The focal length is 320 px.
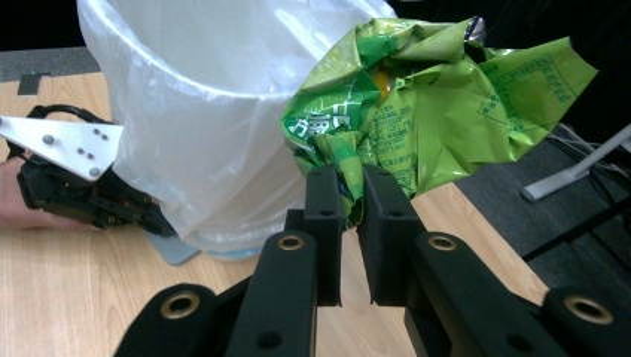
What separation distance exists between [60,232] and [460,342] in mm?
409

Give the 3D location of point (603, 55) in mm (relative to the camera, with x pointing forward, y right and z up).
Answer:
(1619, 1452, 616)

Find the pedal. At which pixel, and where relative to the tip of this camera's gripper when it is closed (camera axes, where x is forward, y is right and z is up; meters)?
(177,249), offset (0.232, -0.155, -0.069)

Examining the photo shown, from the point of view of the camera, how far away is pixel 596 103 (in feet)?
5.649

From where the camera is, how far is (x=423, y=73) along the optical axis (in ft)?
0.383

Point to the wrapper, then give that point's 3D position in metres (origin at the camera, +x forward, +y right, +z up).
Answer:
(423, 104), at (0.125, 0.042, 0.028)

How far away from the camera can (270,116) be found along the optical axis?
17.5 cm

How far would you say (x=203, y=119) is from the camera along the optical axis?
172mm

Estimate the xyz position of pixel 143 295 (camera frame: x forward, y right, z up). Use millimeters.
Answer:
(317, -169, -116)

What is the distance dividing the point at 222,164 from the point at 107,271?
0.226 m

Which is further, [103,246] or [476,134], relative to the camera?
[103,246]

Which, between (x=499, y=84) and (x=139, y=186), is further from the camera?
(x=139, y=186)

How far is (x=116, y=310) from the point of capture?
305mm

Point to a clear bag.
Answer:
(216,112)

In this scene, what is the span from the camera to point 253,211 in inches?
9.93

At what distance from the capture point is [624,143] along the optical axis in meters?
1.395

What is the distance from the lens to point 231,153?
18.7 cm

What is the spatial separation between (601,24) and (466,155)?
2.110m

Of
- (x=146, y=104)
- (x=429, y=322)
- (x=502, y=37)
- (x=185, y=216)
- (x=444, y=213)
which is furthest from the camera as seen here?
(x=502, y=37)

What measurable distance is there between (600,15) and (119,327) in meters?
2.219
